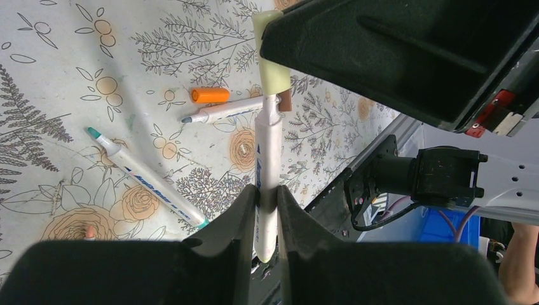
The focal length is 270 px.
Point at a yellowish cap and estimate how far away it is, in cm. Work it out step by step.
Position in the image: (204, 95)
Endpoints: (191, 95), (229, 95)
Span in pixels = 229 - 191 = 38 px
Real span ≈ 3.1 cm
Depth = focal length * real span / span in pixels = 270 * 3.1 / 38 = 22.0 cm
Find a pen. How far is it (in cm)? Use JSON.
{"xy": [131, 165], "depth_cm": 18.0}
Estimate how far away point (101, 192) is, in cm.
17.7
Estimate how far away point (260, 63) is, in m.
0.106
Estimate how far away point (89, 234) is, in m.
0.171
